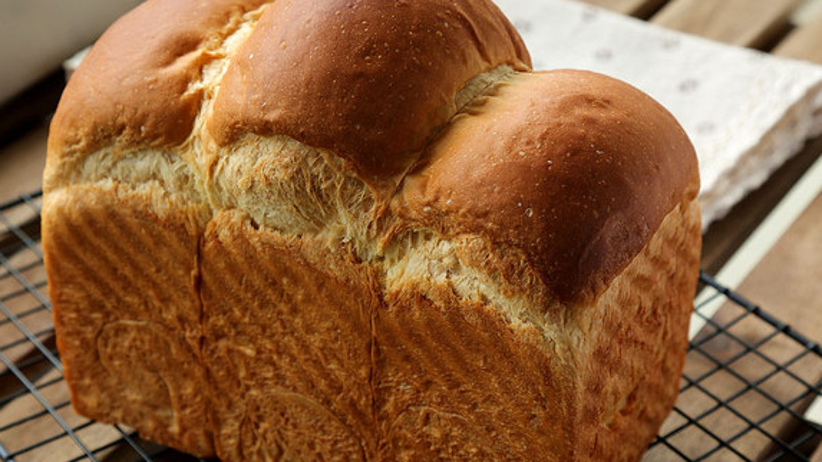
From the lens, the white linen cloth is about 74.7 cm away.
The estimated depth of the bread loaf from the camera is 50.0 cm.
